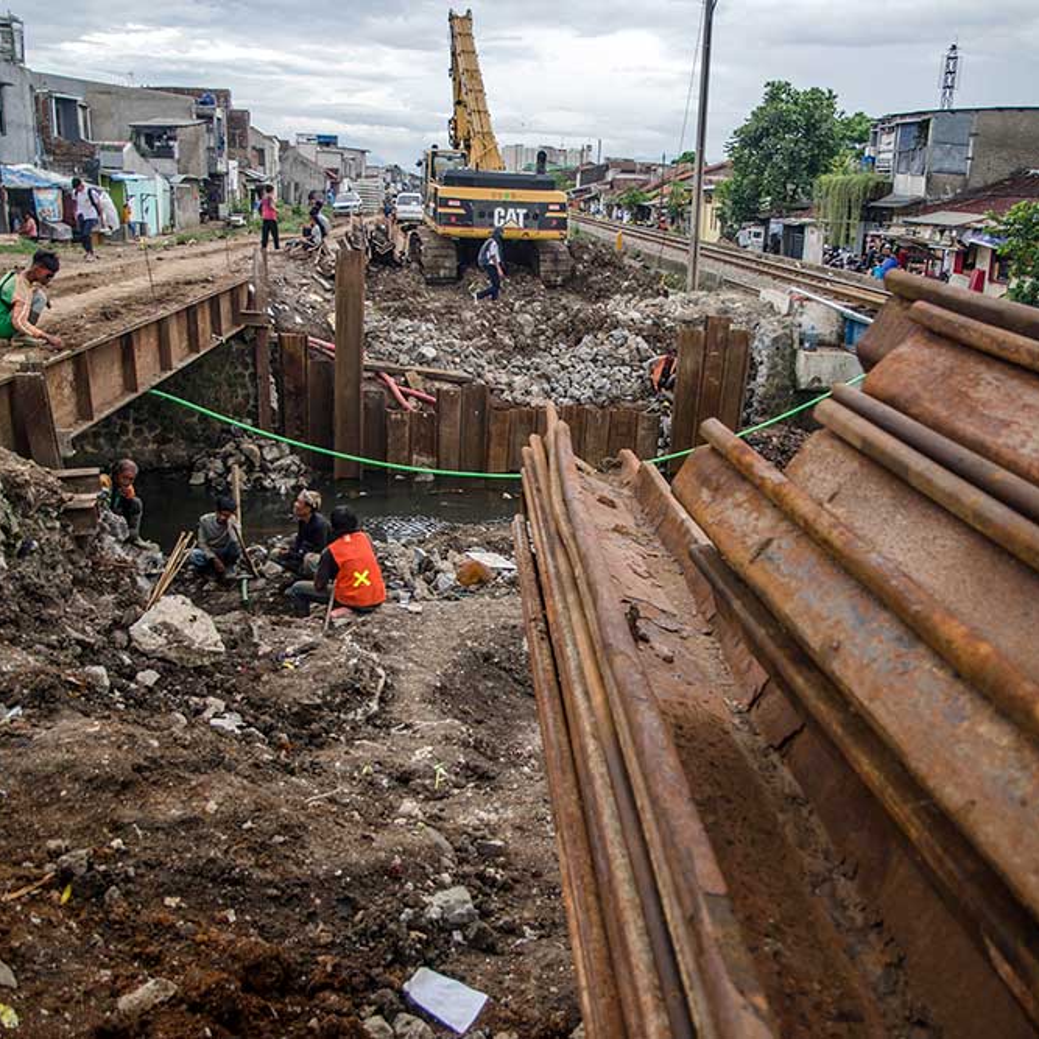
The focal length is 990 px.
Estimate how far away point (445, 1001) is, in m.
3.70
